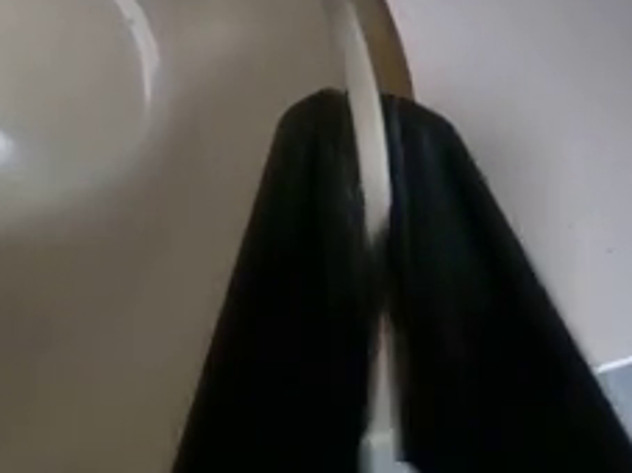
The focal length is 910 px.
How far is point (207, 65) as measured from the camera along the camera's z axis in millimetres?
161

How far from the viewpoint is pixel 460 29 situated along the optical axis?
0.16 metres

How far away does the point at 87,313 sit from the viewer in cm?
17.6

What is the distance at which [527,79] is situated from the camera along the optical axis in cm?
16.0

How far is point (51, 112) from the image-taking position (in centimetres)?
17.7

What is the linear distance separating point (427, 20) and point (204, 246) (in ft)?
0.19

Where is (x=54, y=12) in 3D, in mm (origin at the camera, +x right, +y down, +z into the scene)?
(-50, -43, 171)

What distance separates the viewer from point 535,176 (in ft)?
0.52

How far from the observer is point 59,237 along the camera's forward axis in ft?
0.59

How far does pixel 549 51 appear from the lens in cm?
15.9

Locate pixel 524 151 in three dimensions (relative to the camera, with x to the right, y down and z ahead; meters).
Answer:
(0.037, -0.015, 0.160)

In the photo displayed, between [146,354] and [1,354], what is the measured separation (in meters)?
0.03

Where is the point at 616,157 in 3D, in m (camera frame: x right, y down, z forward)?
(0.053, -0.014, 0.160)

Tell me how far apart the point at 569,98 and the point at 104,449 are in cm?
10.3

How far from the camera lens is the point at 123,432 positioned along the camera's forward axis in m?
0.16

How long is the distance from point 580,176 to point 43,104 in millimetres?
103
